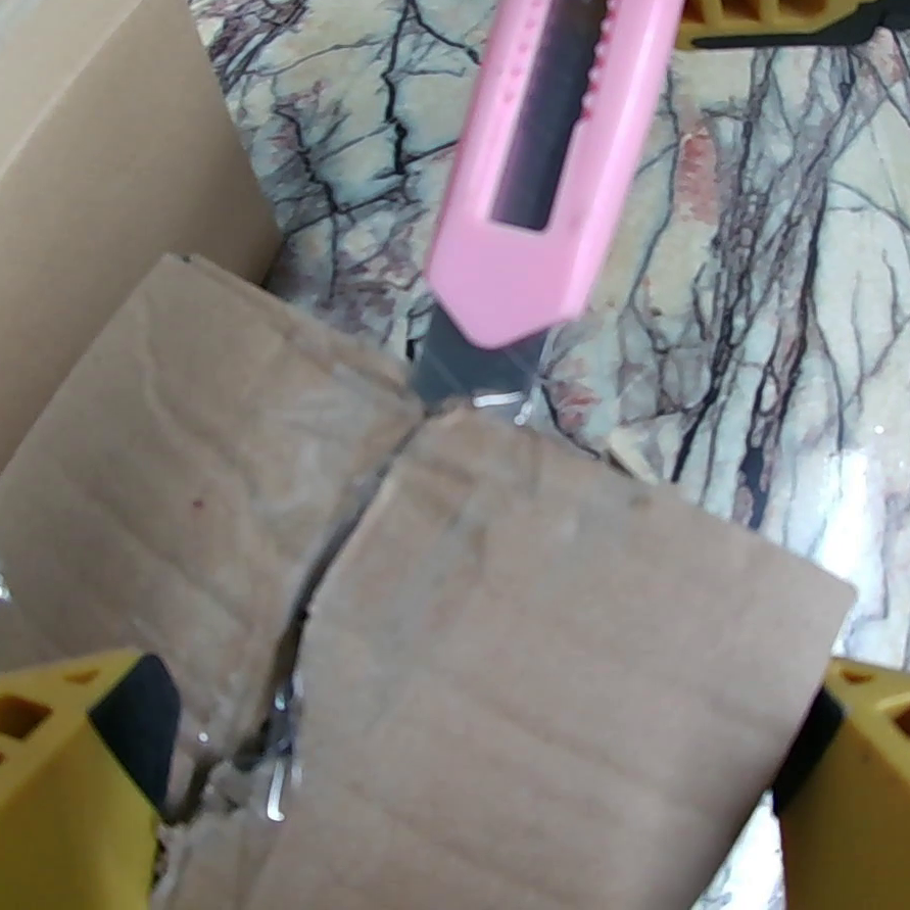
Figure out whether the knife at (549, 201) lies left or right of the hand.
Right.
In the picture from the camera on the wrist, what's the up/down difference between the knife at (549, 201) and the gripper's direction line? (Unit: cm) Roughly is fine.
Up by 6 centimeters.
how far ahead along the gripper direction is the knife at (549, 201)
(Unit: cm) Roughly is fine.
3 centimeters.
